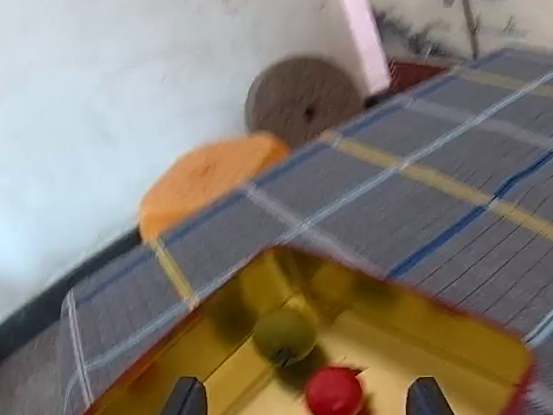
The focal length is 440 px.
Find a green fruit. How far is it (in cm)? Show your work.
Position in the image: (282, 334)
Endpoints: (257, 349), (311, 323)
Size in pixels = √((311 - 257)² + (349 - 323)²) = 60 px
Physical size ≈ 3.4 cm
Distance = focal length · physical size / size in pixels = 440 · 3.4 / 60 = 24.9 cm
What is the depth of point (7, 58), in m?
1.055
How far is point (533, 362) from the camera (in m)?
0.160
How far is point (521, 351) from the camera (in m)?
0.168
